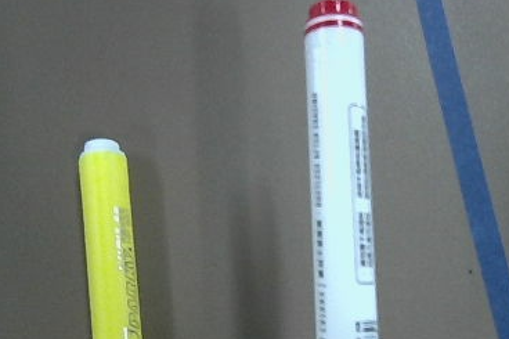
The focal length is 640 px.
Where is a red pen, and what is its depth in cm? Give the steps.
Pixel: (347, 330)
Edges: (314, 267), (374, 265)
Span in pixels = √((374 - 314)² + (267 - 265)²) = 60 px
True span ≈ 1.4 cm
Distance = focal length · true span / span in pixels = 640 · 1.4 / 60 = 14.9 cm
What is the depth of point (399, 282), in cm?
22.5
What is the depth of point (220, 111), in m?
0.235
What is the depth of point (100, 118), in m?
0.232
